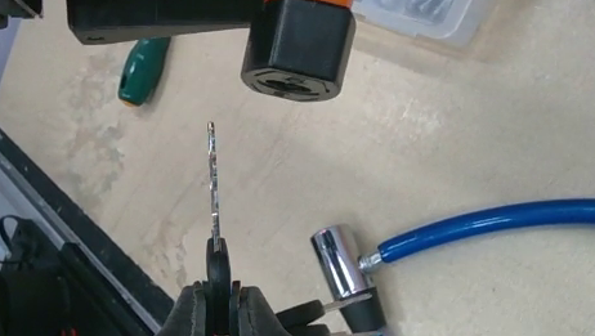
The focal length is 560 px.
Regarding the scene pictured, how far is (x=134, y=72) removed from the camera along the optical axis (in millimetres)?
427

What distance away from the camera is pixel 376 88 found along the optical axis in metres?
0.338

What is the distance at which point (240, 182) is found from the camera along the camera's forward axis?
387 millimetres

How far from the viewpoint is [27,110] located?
0.559m

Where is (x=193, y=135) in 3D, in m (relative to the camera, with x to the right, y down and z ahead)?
(-0.079, -0.024, 0.418)

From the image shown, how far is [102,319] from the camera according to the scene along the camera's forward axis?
438 mm

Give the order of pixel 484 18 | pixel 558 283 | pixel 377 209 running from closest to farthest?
pixel 558 283, pixel 484 18, pixel 377 209

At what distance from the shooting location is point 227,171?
0.395m

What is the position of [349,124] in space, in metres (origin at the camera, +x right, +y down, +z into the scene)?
(0.030, -0.026, 0.346)

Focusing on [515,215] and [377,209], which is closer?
[515,215]

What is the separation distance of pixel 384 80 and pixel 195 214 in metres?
0.168

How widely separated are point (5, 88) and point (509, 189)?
0.531 meters

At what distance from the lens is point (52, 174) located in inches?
20.51

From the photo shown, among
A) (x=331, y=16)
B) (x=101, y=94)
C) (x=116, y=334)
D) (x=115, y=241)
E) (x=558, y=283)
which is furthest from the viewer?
(x=101, y=94)

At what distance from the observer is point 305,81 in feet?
0.413

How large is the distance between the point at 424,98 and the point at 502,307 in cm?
11.7

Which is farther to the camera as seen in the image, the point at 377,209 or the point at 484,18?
the point at 377,209

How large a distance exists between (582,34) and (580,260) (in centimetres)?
10.7

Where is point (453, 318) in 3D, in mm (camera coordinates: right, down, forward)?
(80, 78, 298)

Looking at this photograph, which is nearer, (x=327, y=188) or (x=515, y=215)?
(x=515, y=215)

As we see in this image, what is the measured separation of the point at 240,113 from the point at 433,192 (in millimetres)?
149

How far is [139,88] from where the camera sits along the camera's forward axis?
0.431 metres

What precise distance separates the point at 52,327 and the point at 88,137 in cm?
17.0
